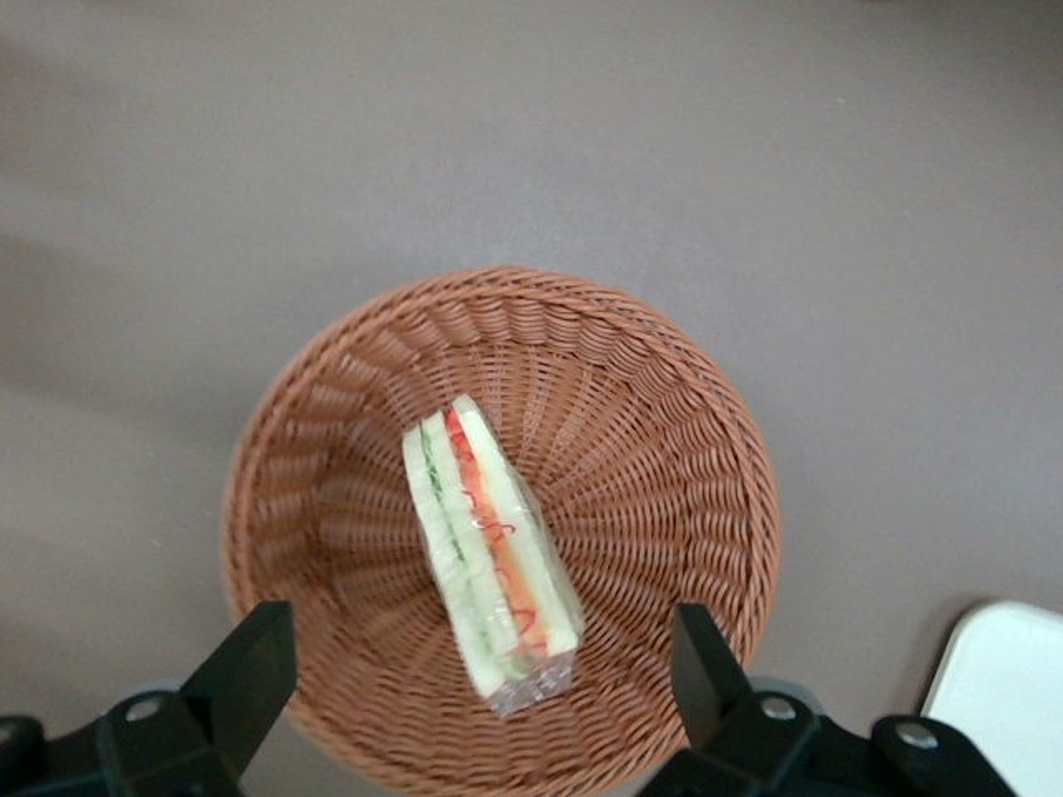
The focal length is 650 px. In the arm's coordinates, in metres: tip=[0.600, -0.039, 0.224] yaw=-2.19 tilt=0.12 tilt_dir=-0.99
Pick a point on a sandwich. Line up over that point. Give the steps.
Sandwich: at (487, 557)
Going straight down, the gripper lands at: (496, 501)
Offset right in the picture ≈ -0.004 m
Offset up in the picture ≈ -0.022 m
Picture right, in the arm's axes = (cos(yaw), sin(yaw)) = (cos(-2.19), sin(-2.19)) = (-0.580, -0.814)
Picture up, in the arm's axes = (-sin(yaw), cos(yaw)) = (0.814, -0.580)
Move = offset right * picture right + offset up * picture up = -0.004 * (-0.580, -0.814) + (-0.022) * (0.814, -0.580) = (-0.016, 0.016) m
Goal = tip + move = (0.600, -0.039) + (-0.016, 0.016) = (0.584, -0.023) m
Length of the move = sqrt((-0.016)^2 + 0.016^2) = 0.023 m
Lined up before the move (within 0.02 m)? 0.023 >= 0.02, so no
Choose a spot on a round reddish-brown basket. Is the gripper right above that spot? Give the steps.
Round reddish-brown basket: at (680, 432)
Going straight down, the gripper lands at: (496, 501)
Offset right in the picture ≈ 0.105 m
Offset up in the picture ≈ 0.025 m
Picture right, in the arm's axes = (cos(yaw), sin(yaw)) = (cos(-2.19), sin(-2.19)) = (-0.580, -0.814)
Picture up, in the arm's axes = (-sin(yaw), cos(yaw)) = (0.814, -0.580)
Move = offset right * picture right + offset up * picture up = 0.105 * (-0.580, -0.814) + 0.025 * (0.814, -0.580) = (-0.041, -0.100) m
Goal = tip + move = (0.600, -0.039) + (-0.041, -0.100) = (0.559, -0.139) m
Length of the move = sqrt((-0.041)^2 + (-0.100)^2) = 0.108 m
Lined up (within 0.02 m)? 0.108 >= 0.02, so no
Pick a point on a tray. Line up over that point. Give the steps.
Tray: at (1010, 689)
Going straight down, the gripper lands at: (496, 501)
Offset right in the picture ≈ 0.329 m
Offset up in the picture ≈ -0.150 m
Picture right, in the arm's axes = (cos(yaw), sin(yaw)) = (cos(-2.19), sin(-2.19)) = (-0.580, -0.814)
Picture up, in the arm's axes = (-sin(yaw), cos(yaw)) = (0.814, -0.580)
Move = offset right * picture right + offset up * picture up = 0.329 * (-0.580, -0.814) + (-0.150) * (0.814, -0.580) = (-0.313, -0.181) m
Goal = tip + move = (0.600, -0.039) + (-0.313, -0.181) = (0.287, -0.220) m
Length of the move = sqrt((-0.313)^2 + (-0.181)^2) = 0.362 m
Lined up before the move (within 0.02 m)? 0.362 >= 0.02, so no
